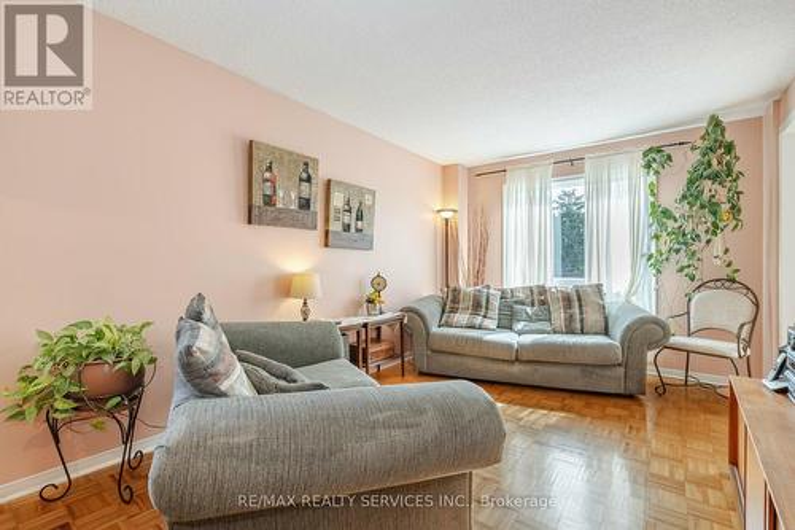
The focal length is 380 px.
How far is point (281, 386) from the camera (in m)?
1.272
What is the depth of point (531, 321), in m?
3.713
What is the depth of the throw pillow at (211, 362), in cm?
106.7
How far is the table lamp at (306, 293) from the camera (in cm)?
281.6
